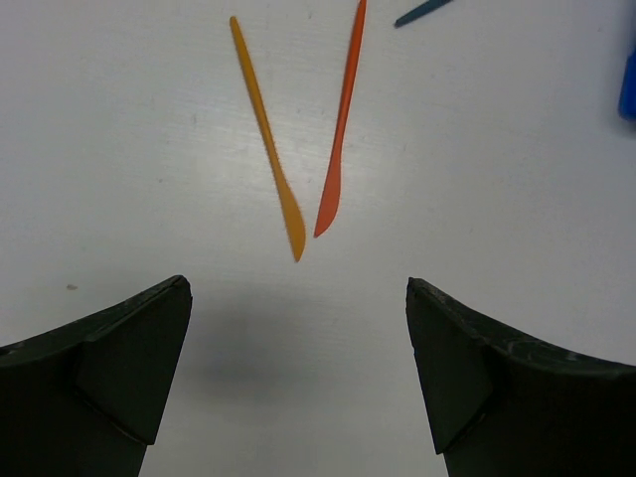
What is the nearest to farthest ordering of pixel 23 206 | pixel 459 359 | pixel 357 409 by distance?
1. pixel 459 359
2. pixel 23 206
3. pixel 357 409

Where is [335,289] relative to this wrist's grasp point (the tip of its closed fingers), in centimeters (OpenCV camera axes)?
(2.5, 2.1, 16.4)

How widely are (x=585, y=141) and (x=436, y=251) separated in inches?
6.68

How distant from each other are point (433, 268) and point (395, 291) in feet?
0.13

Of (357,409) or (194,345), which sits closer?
(194,345)

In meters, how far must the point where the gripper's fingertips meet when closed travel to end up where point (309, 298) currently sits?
0.16

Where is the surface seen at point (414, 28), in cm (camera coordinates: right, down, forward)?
(8.4, -17.2, 31.2)

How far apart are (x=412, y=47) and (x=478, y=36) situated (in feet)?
0.19

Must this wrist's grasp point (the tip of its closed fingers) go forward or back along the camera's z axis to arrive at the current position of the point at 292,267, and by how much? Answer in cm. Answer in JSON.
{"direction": "forward", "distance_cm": 15.8}

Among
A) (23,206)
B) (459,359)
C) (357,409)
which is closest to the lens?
(459,359)

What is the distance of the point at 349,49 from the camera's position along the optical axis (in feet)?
1.00

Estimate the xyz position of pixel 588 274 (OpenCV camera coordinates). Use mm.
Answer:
(252, 29, 349)

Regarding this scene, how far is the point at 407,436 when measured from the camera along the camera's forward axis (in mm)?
330

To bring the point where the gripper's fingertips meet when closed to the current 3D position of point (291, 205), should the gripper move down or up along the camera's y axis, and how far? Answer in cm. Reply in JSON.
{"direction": "up", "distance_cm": 4.6}

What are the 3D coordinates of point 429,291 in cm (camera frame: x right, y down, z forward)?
(3.8, 1.6, 12.3)

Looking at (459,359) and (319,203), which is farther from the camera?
(319,203)

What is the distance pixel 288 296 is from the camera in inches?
12.14

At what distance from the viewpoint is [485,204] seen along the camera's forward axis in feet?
1.08

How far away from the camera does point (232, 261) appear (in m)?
0.30

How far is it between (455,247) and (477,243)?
0.067ft

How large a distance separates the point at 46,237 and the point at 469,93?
34.7 centimetres

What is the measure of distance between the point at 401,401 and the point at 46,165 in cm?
33.1

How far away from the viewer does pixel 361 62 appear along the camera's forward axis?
0.31 metres

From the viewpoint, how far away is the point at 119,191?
11.21 inches

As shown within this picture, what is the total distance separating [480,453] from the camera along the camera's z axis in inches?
3.27

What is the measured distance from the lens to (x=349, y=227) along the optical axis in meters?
0.31

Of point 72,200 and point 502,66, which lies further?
point 502,66
